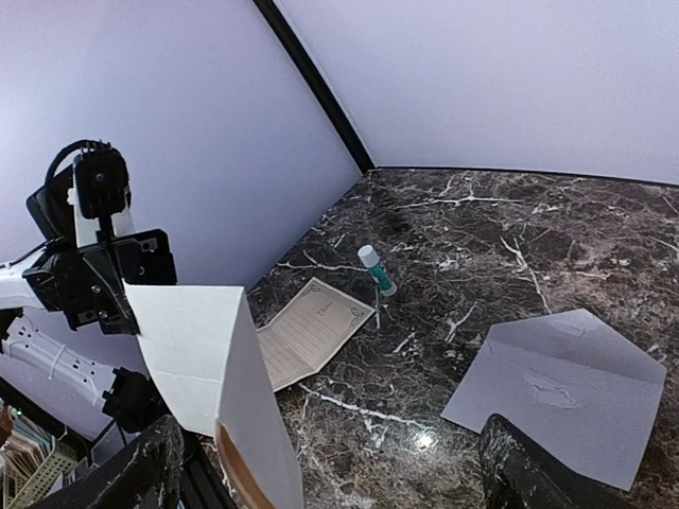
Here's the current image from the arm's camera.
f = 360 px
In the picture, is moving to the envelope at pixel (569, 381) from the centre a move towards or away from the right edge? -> towards
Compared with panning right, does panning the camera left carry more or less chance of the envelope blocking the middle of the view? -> less
